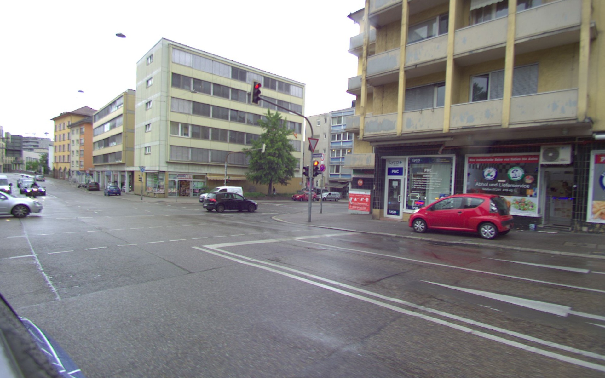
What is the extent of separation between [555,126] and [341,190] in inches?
1753

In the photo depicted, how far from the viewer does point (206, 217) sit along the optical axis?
18.6 metres

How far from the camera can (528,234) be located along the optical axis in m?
10.9

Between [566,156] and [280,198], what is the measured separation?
36337mm

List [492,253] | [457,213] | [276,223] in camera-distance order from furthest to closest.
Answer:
[276,223] > [457,213] > [492,253]

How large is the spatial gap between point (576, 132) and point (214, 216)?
57.2 feet

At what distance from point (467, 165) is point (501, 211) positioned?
3873 millimetres

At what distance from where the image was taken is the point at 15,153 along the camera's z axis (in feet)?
180

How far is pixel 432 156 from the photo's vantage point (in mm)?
14696

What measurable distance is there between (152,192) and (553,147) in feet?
137

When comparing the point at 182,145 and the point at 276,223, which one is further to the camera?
the point at 182,145

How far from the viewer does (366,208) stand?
2376cm

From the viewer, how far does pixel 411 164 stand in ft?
51.1

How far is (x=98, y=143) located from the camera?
6725 cm

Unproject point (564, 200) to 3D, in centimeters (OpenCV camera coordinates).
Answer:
(1158, 52, 1364)

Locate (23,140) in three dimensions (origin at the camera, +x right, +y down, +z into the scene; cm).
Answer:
(-4861, -826, 5561)

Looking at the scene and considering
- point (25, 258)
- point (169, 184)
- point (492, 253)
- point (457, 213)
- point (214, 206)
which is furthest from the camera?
point (169, 184)

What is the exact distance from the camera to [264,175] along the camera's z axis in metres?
43.0

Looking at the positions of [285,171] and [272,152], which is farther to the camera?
[285,171]

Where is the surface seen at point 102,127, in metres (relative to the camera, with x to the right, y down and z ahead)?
(-40.03, -11.99, 64.41)

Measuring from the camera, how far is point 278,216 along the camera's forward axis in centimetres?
2048

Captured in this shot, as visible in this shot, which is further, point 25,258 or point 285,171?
point 285,171

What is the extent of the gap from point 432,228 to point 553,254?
3773mm
